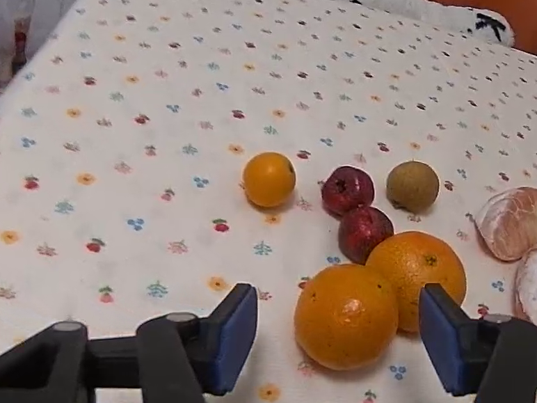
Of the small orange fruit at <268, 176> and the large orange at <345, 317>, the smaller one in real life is the small orange fruit.
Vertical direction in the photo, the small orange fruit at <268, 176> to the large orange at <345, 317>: down.
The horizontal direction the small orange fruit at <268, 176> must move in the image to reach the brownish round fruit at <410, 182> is right.
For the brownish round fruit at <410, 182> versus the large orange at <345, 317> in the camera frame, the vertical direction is up.
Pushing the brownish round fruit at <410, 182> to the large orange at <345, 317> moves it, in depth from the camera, closer
